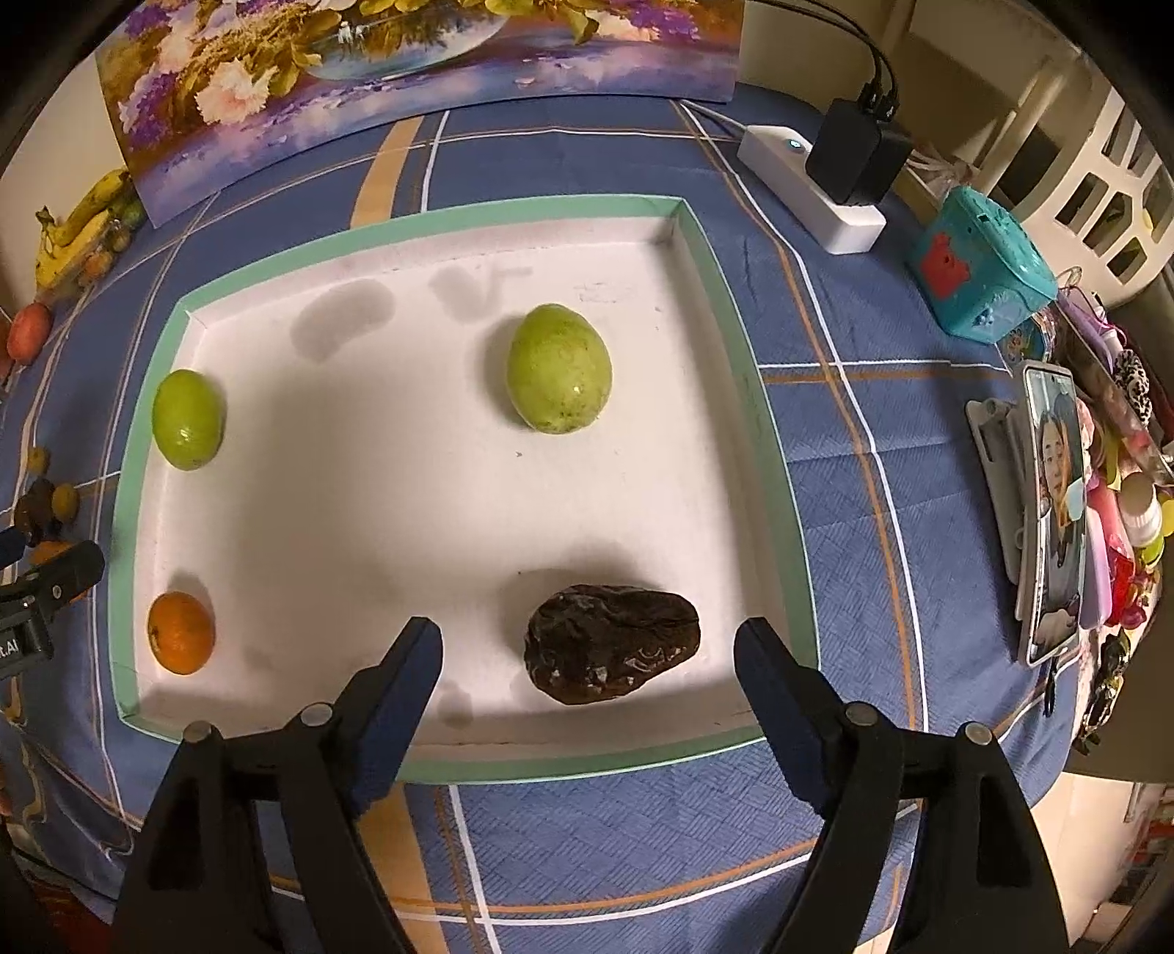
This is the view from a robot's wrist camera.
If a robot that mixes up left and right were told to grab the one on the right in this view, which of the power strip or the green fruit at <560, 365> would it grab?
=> The green fruit
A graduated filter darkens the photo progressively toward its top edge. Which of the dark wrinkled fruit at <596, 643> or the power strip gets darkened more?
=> The power strip
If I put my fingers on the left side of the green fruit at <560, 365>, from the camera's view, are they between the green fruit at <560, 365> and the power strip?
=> No
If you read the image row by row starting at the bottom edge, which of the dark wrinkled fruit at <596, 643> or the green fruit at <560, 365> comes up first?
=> The dark wrinkled fruit
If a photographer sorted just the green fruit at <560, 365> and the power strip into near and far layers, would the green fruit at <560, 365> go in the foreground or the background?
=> The foreground
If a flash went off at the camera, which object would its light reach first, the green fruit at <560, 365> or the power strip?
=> The green fruit
